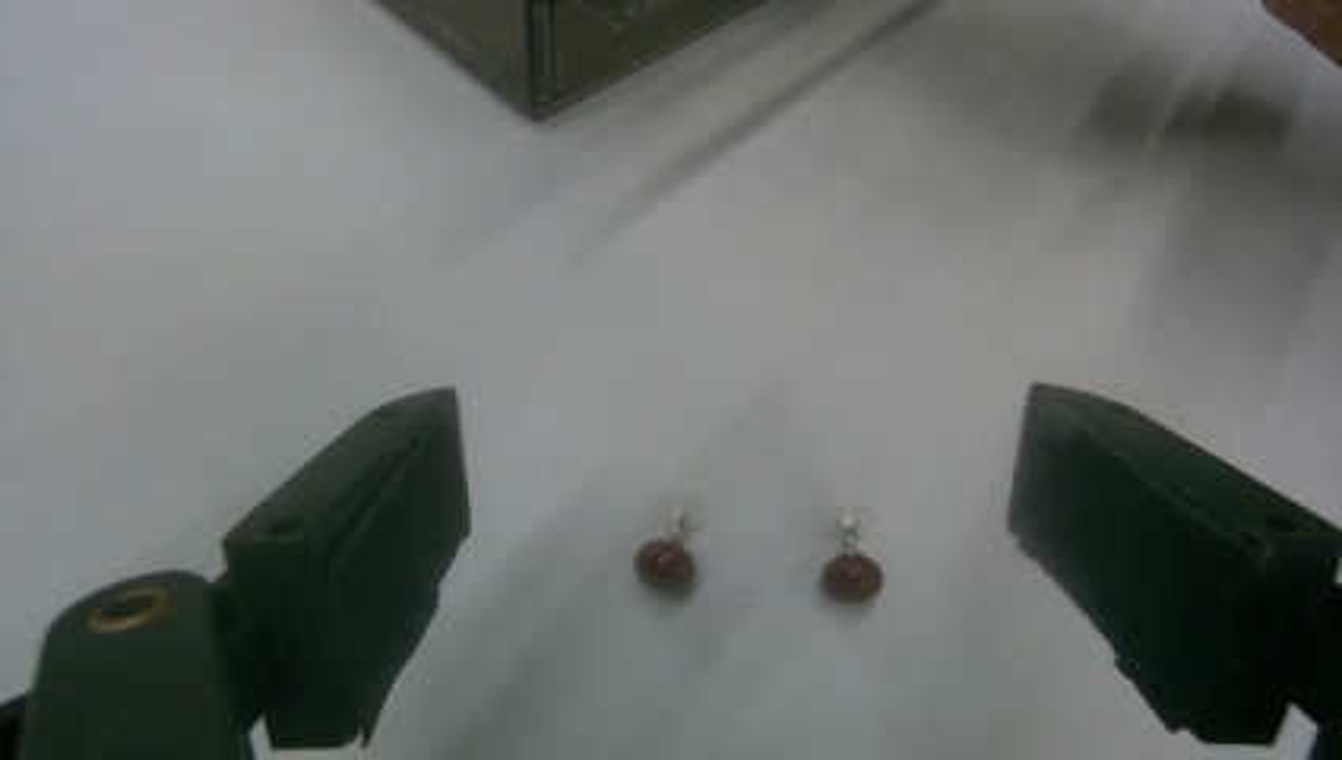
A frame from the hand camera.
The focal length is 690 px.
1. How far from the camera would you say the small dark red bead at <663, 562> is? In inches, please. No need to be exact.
5 in
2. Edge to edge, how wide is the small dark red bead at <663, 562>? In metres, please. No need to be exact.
0.01 m
